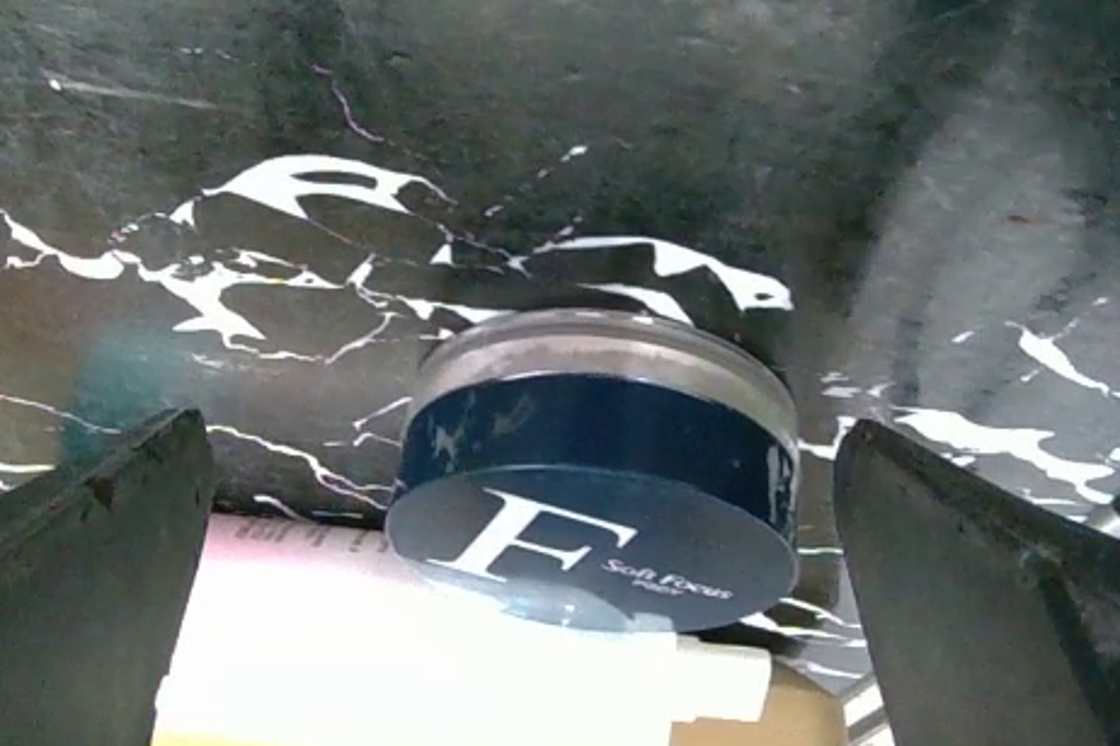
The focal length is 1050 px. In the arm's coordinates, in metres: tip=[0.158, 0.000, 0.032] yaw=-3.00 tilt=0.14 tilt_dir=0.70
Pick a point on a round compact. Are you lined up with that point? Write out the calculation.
Round compact: at (595, 500)
Spot straight below the gripper: (519, 427)
Offset right in the image: about 0.011 m
Offset up in the image: about -0.002 m
Image right, in the arm's axes = (cos(yaw), sin(yaw)) = (cos(-3.00), sin(-3.00)) = (-0.990, -0.141)
Image up, in the arm's axes = (-sin(yaw), cos(yaw)) = (0.141, -0.990)
Move = offset right * image right + offset up * image up = 0.011 * (-0.990, -0.141) + (-0.002) * (0.141, -0.990) = (-0.011, 0.000) m
Goal = tip + move = (0.158, 0.000) + (-0.011, 0.000) = (0.147, 0.000) m
Distance to move = sqrt((-0.011)^2 + 0.000^2) = 0.011 m
Lined up (within 0.02 m)? 0.011 < 0.02, so yes
